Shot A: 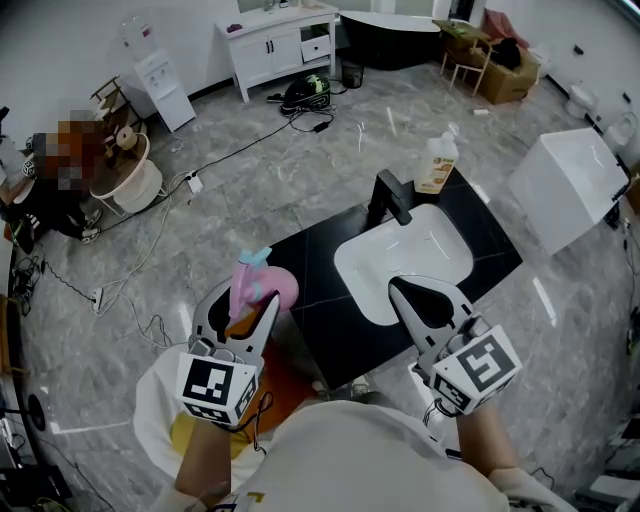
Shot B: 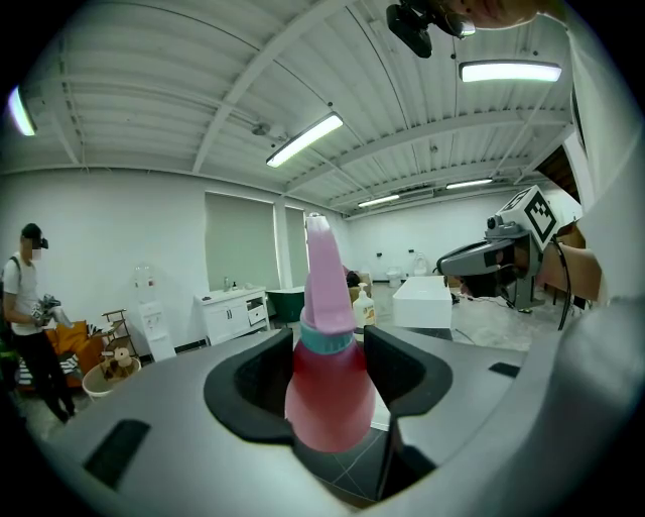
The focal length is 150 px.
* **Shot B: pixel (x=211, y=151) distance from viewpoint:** 1.59m
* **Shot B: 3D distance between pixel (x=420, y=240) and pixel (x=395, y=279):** 1.48m
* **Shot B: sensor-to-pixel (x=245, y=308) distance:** 2.04m
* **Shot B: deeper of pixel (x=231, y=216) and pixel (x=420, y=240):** pixel (x=420, y=240)
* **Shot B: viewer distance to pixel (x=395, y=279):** 4.46m
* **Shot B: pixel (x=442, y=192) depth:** 3.58m
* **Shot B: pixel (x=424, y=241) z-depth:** 4.23m
